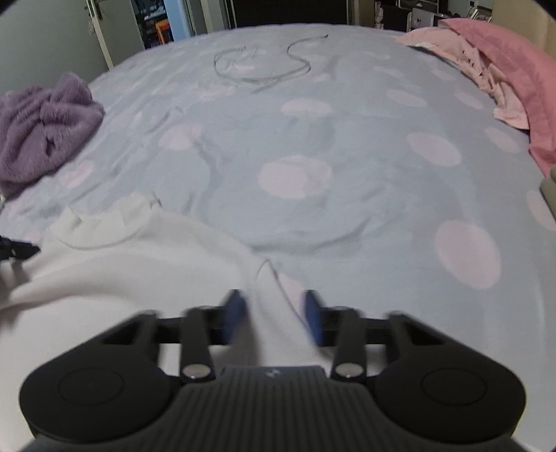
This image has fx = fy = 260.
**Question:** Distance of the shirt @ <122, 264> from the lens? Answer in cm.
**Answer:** 20.5

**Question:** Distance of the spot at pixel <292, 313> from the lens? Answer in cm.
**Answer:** 14.3

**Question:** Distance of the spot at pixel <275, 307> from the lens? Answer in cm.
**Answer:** 14.7

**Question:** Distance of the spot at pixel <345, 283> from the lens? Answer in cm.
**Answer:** 18.0

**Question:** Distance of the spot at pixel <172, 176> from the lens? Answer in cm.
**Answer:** 27.1

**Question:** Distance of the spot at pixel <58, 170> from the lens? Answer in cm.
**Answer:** 33.1

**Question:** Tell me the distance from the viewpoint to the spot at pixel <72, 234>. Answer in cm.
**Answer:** 23.4

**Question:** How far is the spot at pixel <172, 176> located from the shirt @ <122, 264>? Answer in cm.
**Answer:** 11.6

